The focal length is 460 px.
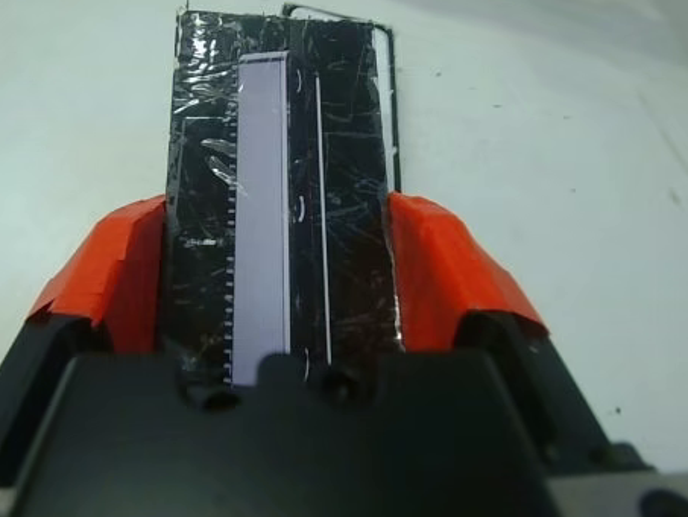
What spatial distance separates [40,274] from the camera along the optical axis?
0.125m

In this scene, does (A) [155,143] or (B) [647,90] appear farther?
(B) [647,90]

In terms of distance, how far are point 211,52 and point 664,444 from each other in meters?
0.181

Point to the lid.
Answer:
[283, 215]

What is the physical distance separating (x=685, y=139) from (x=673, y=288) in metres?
0.106

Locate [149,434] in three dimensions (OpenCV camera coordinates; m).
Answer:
(-0.022, 0.020, 0.049)

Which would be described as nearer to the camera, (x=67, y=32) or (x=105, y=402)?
(x=105, y=402)

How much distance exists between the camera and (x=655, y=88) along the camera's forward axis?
0.895 feet

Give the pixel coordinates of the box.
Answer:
(348, 99)

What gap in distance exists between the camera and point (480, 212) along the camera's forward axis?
18.6 centimetres

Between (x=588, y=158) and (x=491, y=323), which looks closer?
(x=491, y=323)

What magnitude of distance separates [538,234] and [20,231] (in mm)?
183

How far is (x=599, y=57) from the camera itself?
0.279 meters

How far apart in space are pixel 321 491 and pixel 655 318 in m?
0.173

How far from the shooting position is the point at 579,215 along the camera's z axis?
0.199m

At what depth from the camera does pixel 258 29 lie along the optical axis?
0.460 ft

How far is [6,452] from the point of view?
5.5cm

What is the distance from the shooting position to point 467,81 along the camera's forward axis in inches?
9.19

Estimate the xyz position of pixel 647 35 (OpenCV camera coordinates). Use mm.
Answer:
(189, -140, 311)
